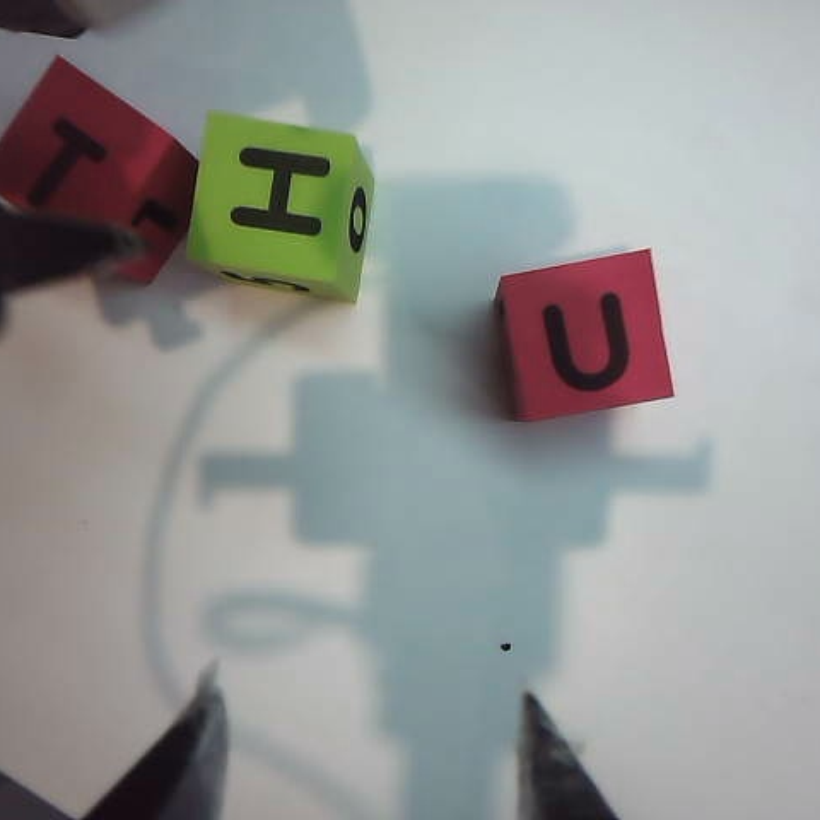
So, are my fingers currently right of the green block at <282, 204>? Yes
To sit in the horizontal centre of the image, should the red block at <581, 328> move right or left? Left
To get the green block at <282, 204> to the red block at <581, 328>, which way does it have to go in the frame: down or up? Down
